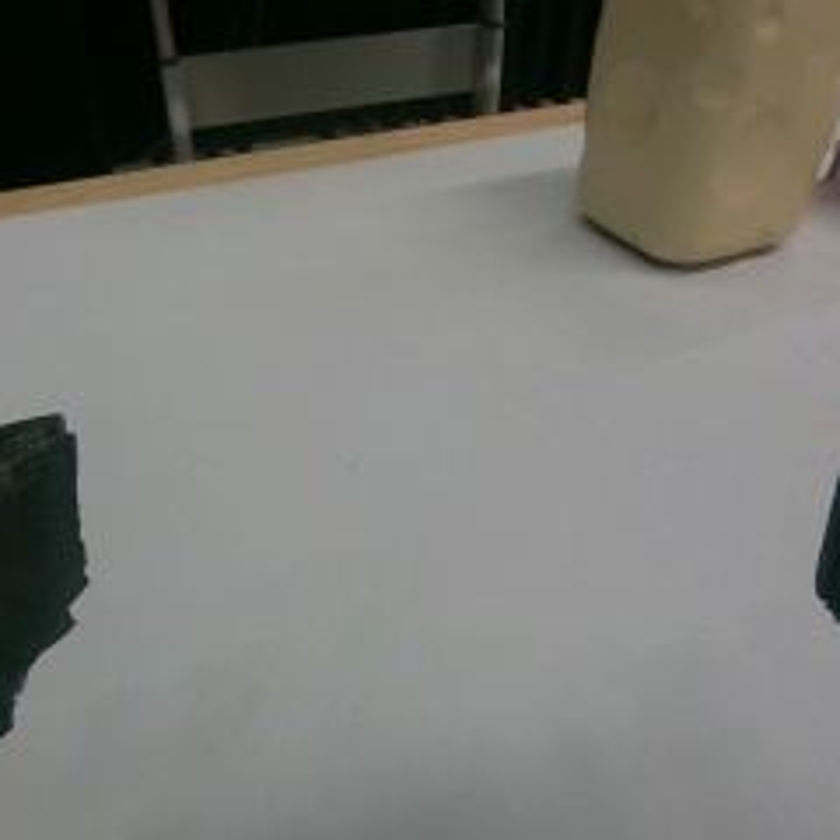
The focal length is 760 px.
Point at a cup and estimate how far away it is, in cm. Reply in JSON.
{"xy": [719, 120], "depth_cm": 28.8}
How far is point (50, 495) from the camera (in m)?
0.08
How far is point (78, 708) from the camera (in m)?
0.17
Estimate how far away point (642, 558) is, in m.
0.21
